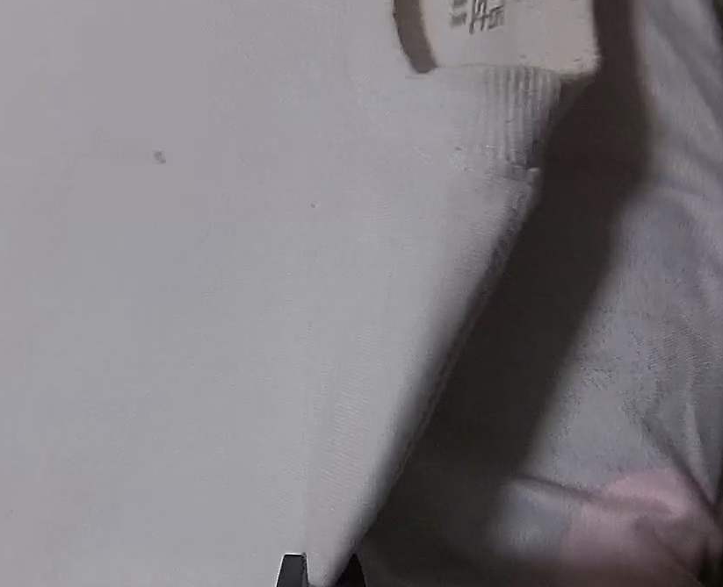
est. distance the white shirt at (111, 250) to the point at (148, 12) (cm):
13.3
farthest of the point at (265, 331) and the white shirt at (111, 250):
white shirt at (111, 250)
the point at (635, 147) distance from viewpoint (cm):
20.5
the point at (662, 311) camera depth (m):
0.193
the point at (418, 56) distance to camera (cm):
23.1
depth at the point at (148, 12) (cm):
30.9
